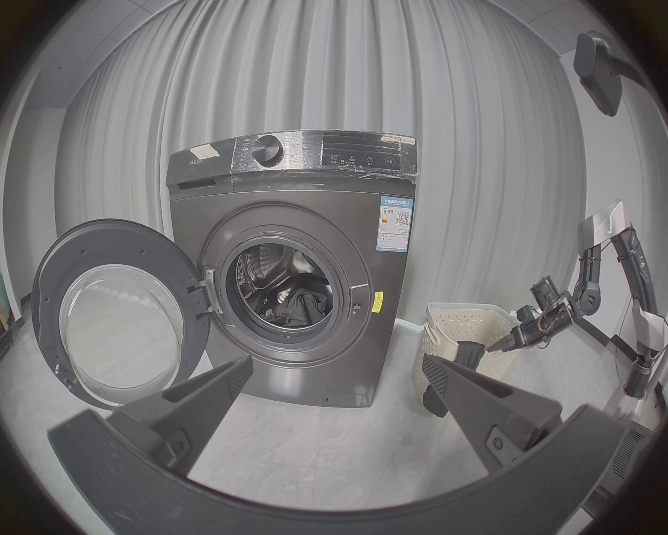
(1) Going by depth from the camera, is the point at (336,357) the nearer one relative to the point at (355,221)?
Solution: no
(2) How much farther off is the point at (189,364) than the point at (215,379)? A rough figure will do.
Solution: around 317 millimeters
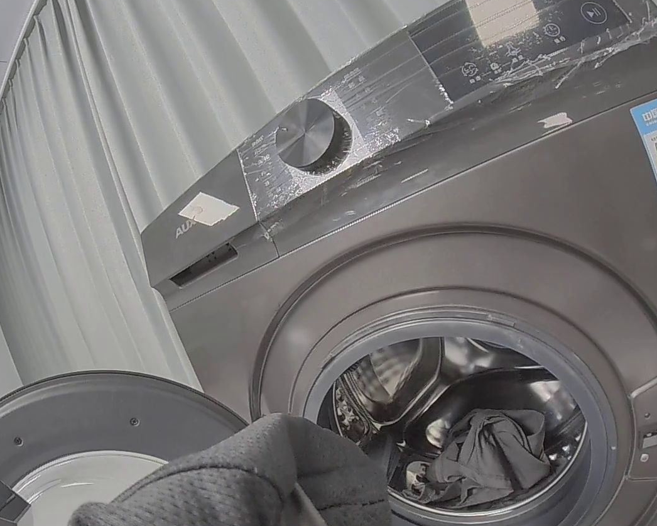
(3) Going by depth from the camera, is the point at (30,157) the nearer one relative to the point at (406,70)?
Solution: no
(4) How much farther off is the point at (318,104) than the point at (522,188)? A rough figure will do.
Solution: around 38 millimeters
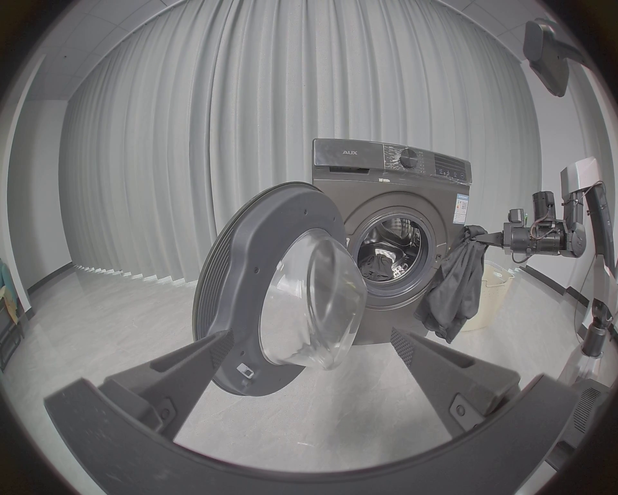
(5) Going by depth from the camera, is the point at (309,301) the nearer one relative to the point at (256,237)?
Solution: no
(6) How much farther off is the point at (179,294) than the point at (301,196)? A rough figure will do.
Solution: around 811 millimeters
